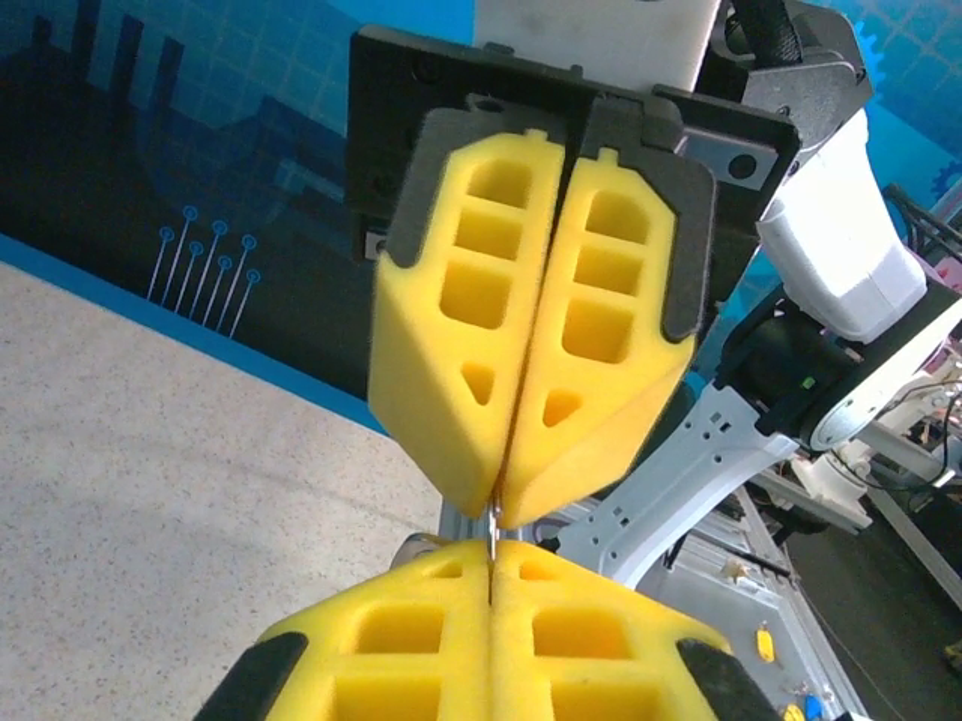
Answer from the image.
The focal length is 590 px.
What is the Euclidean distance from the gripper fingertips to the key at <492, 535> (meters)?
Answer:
About 0.011 meters straight-line.
